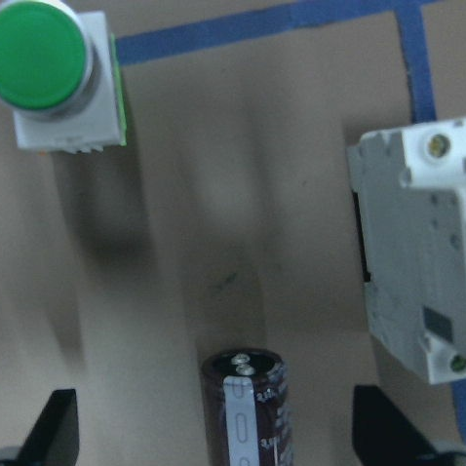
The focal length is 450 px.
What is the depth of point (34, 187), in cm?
17.0
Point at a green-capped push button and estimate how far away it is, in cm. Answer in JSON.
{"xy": [31, 46], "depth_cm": 10.6}
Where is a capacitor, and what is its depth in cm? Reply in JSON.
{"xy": [244, 380], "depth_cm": 15.4}
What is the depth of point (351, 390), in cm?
18.3
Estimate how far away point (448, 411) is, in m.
0.19
